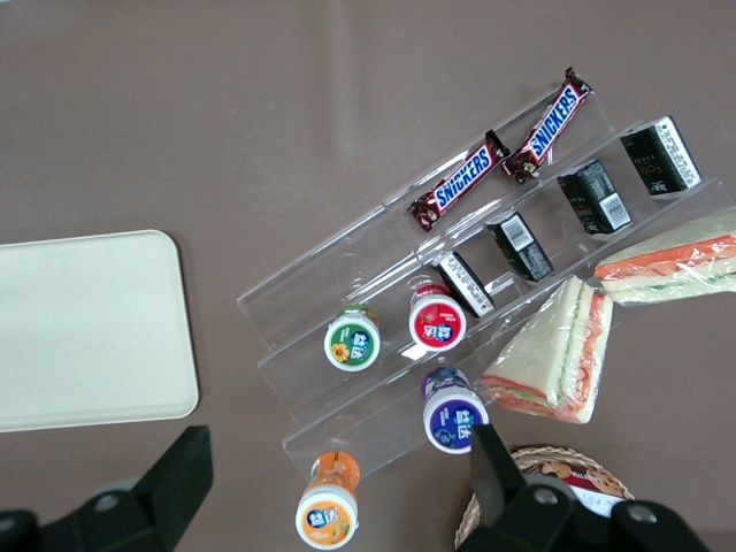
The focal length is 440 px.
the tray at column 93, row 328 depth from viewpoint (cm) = 62.1
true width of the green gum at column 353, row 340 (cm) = 6.0
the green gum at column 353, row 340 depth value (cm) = 43.4
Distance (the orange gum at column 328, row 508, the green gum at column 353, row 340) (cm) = 15.1
